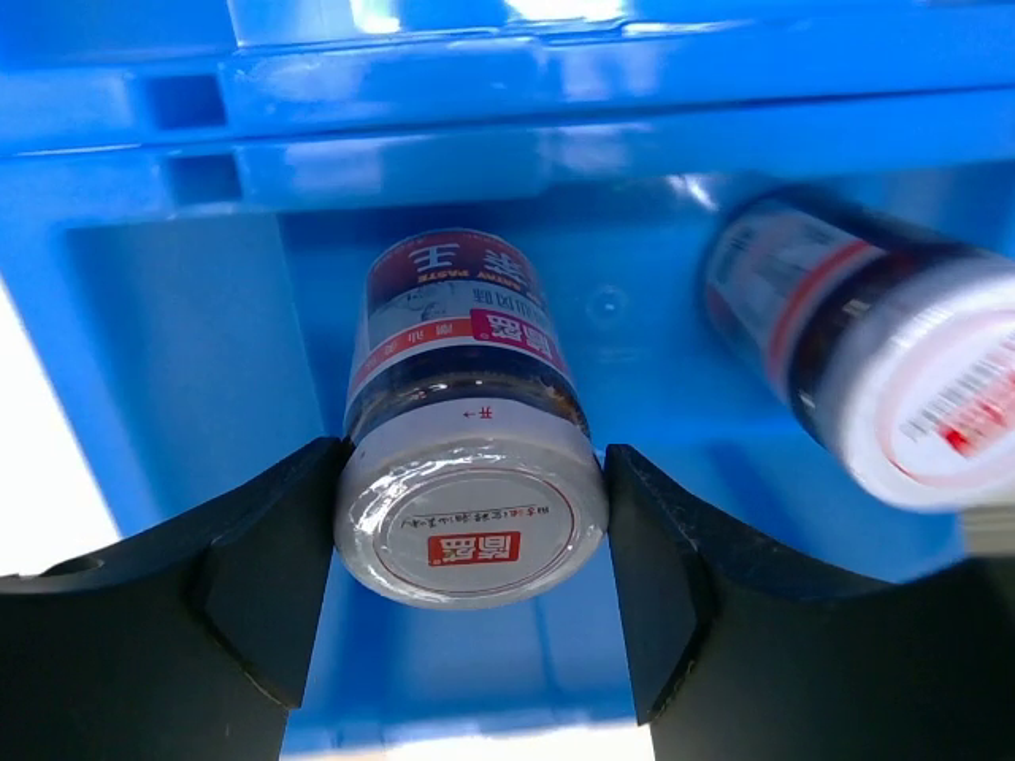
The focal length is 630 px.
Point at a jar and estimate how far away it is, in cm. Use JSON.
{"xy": [473, 495], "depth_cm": 11.5}
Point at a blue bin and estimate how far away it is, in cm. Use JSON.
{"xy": [213, 165], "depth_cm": 9.2}
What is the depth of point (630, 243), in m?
0.214
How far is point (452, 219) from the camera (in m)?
0.206
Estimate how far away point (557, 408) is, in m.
0.126
